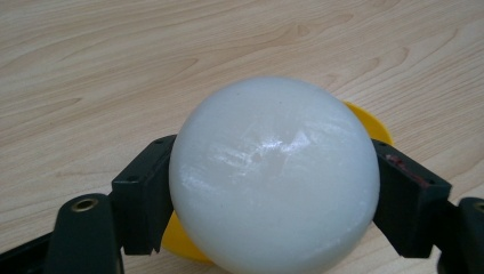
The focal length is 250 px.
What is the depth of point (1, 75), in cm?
20.2
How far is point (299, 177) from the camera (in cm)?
6.8
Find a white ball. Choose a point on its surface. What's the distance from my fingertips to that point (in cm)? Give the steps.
Where the fingertips would meet: pixel (263, 153), depth ≈ 11.4 cm
White ball: pixel (274, 179), depth ≈ 6.8 cm
Forward = object depth - fingertip depth = 6.8 - 11.4 = -4.6 cm
Right of the fingertips ≈ -0.1 cm
Down from the fingertips ≈ 0.4 cm
Straight-line distance = √(forward² + right² + down²) = √((-4.6)² + (-0.1)² + 0.4²) = 4.6 cm
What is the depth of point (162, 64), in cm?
21.4
